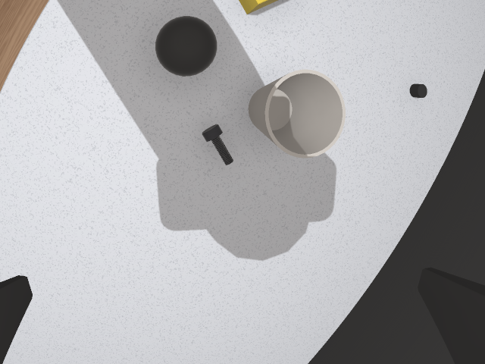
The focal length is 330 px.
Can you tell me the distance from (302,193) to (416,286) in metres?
0.406

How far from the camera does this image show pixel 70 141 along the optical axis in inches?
11.93

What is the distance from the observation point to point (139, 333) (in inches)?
14.79

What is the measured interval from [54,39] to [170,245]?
25.3 centimetres

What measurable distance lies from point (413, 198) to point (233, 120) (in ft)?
0.911

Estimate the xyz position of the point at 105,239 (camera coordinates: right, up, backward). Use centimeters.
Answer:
(-14.9, -6.3, -33.7)

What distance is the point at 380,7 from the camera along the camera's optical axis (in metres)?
0.345

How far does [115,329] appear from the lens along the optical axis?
367 millimetres

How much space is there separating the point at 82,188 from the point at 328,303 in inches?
13.78

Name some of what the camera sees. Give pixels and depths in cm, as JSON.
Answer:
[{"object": "bolt", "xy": [217, 142], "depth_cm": 32.7}, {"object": "cup", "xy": [299, 113], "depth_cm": 33.2}, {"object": "cap", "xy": [418, 90], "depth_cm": 36.6}, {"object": "ball", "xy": [185, 46], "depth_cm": 25.6}]

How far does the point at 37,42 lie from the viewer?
0.269 meters

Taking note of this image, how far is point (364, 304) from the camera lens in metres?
0.686

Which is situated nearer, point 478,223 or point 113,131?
point 113,131

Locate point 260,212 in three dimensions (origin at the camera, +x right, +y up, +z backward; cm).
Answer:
(2.1, -3.4, -37.2)

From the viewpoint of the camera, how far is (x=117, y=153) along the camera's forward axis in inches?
12.52

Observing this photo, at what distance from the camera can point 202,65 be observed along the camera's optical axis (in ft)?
0.905
